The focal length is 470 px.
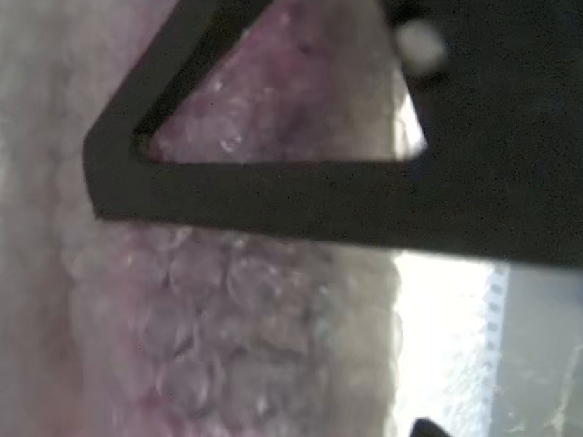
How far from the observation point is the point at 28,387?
0.357 feet

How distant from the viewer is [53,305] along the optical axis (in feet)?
0.37

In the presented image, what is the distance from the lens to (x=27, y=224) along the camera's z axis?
0.344ft

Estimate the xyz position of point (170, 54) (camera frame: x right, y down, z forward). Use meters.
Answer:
(-0.019, -0.024, 0.071)

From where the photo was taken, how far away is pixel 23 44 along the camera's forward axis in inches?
3.93

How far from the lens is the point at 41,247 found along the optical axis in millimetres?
108

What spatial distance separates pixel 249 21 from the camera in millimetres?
73

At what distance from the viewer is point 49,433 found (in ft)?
0.38

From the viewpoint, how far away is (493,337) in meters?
0.34

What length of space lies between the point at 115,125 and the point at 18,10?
0.05m

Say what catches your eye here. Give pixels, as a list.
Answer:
- rolled bottle [213,339]

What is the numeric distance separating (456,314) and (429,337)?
3.3 cm

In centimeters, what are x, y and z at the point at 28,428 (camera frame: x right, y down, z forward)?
(-6.5, 4.9, 11.0)

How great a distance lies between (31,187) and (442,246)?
92mm
